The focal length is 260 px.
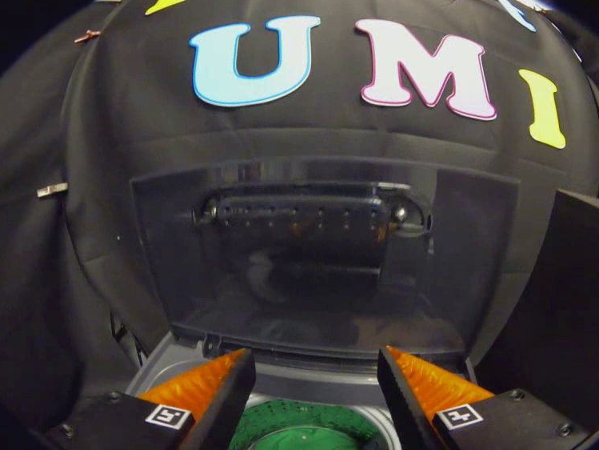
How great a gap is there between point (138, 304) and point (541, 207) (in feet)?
4.45

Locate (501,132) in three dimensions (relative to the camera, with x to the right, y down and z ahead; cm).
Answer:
(51.4, -29.9, 49.2)

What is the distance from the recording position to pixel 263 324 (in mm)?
267

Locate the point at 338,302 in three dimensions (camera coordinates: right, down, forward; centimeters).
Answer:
(3.6, 8.3, 23.5)

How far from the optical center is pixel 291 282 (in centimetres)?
23.8

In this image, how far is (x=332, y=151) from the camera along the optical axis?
1.842 feet

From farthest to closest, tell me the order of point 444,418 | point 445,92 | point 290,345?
point 445,92 > point 290,345 > point 444,418

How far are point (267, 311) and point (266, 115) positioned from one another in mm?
488

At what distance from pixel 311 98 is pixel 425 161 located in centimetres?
30.8

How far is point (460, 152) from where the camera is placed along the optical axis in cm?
52.7

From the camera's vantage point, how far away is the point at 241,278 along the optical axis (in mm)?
248

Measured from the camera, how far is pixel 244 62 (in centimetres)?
51.2

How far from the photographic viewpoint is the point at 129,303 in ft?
2.51

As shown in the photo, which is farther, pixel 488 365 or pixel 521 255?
pixel 521 255

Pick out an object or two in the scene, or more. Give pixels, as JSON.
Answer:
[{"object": "washing machine", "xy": [283, 379]}]

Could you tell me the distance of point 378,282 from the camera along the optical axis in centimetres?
21.9

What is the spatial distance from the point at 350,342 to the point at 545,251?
0.23 m

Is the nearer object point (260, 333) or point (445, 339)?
point (445, 339)
